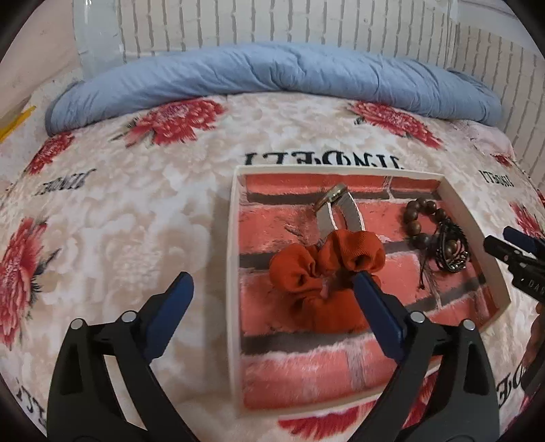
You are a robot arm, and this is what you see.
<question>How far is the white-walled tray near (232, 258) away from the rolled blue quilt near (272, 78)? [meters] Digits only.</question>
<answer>0.538</answer>
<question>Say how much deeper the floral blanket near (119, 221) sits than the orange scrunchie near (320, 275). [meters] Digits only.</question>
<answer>0.064</answer>
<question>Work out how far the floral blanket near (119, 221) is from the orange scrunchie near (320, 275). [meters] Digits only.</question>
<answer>0.243</answer>
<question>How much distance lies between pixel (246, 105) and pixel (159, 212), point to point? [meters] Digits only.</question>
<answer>0.357</answer>
